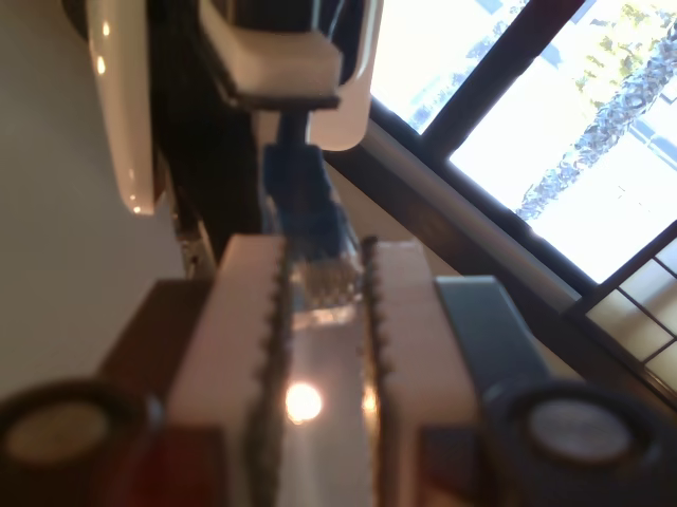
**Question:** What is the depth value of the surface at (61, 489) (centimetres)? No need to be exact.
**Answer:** 7

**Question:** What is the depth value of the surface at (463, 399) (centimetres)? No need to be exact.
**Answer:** 8

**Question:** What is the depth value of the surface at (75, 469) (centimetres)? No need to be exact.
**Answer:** 7

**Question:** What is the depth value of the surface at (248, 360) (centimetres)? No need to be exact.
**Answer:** 9

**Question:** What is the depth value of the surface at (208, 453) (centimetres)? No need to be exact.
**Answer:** 7

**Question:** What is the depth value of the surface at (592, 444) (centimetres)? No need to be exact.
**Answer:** 7

